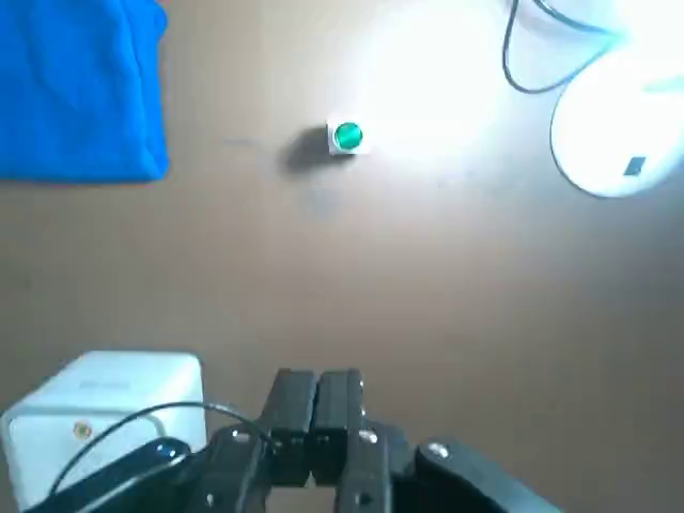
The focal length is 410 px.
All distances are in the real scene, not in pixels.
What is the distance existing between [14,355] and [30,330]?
0.133ft

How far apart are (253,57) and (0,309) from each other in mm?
399

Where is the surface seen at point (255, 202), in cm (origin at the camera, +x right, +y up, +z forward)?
(-9.3, 6.1, 43.0)

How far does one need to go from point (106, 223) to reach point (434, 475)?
44.9 cm

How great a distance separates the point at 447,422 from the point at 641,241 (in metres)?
0.302

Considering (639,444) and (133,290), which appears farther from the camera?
(639,444)

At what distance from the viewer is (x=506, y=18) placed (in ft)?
1.246

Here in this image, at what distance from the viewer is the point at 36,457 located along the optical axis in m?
0.376

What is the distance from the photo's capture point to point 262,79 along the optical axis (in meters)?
0.395

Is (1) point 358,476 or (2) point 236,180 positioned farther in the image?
(2) point 236,180

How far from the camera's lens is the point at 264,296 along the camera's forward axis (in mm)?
460

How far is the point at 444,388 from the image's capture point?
494mm

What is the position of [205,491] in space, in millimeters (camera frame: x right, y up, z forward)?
(-27, -44, 78)

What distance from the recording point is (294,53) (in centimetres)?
38.9

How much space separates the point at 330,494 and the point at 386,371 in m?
0.196

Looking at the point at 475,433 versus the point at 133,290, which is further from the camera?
the point at 475,433

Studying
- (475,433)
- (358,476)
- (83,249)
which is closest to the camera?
(358,476)

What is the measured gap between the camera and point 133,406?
0.371m

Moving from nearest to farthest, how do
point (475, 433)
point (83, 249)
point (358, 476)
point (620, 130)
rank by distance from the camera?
point (358, 476) < point (620, 130) < point (83, 249) < point (475, 433)

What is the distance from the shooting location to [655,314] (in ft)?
1.531

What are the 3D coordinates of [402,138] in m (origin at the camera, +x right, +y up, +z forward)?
(0.057, 0.122, 0.411)

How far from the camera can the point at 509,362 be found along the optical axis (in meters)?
0.484

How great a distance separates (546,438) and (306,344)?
0.326 meters
